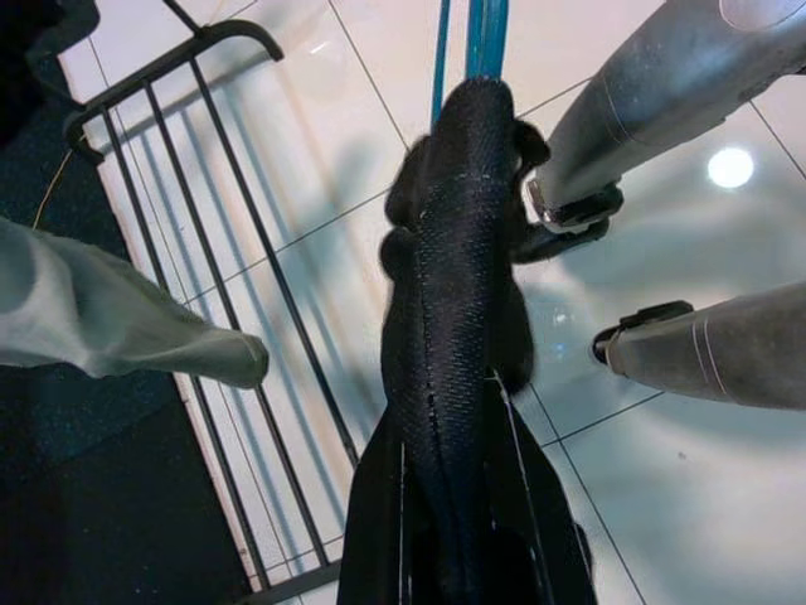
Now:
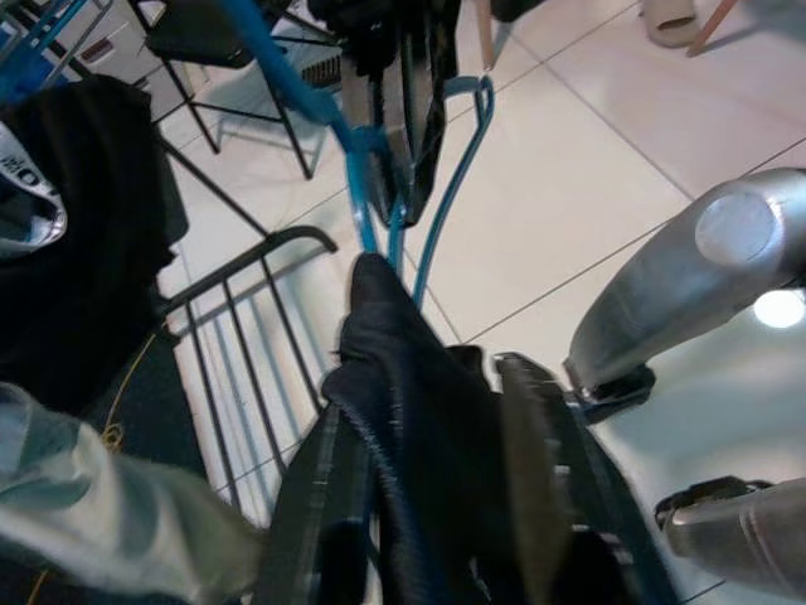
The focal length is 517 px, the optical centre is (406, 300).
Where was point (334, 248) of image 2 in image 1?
[279, 56]
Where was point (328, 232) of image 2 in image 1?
[271, 33]
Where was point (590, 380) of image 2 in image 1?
[554, 199]
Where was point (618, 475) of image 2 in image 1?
on the gripper
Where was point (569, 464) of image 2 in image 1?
on the gripper
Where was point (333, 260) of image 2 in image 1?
[278, 70]
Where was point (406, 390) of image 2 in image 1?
on the gripper
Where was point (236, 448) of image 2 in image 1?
[175, 274]
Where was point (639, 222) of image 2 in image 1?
[622, 44]
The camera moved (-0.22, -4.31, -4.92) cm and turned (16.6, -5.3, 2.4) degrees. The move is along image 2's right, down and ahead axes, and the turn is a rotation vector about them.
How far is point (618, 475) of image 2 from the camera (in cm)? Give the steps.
Match in image 1: it moves with the camera, so can't triangulate
Depth by eye ≈ 7.7 cm
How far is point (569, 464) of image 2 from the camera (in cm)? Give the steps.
Match in image 1: it moves with the camera, so can't triangulate
Depth by eye ≈ 7.6 cm
